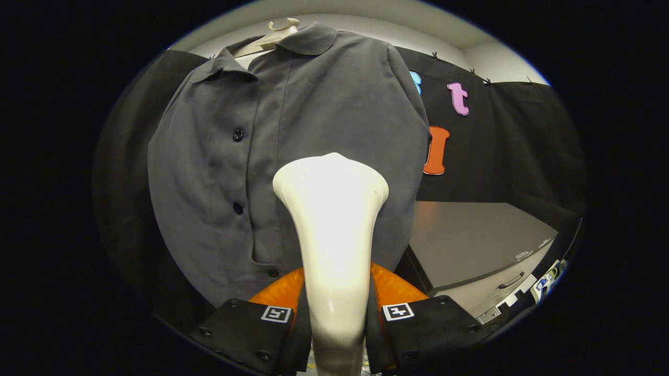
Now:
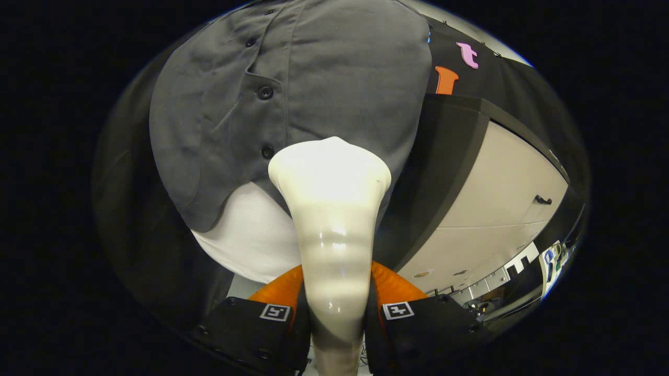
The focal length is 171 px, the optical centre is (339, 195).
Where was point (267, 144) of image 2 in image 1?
hidden
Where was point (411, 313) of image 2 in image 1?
on the gripper
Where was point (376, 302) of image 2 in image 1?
on the gripper
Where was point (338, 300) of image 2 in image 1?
moved
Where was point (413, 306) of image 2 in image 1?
on the gripper
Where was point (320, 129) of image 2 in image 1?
hidden
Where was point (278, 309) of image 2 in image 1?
on the gripper
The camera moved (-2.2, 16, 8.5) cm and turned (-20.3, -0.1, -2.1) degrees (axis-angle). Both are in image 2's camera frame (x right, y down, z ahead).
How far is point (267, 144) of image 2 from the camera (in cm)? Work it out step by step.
Same point in image 1: hidden, so can't triangulate
Depth ≈ 17.2 cm
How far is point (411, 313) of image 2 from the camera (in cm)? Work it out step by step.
Same point in image 1: it moves with the camera, so can't triangulate
Depth ≈ 5.7 cm
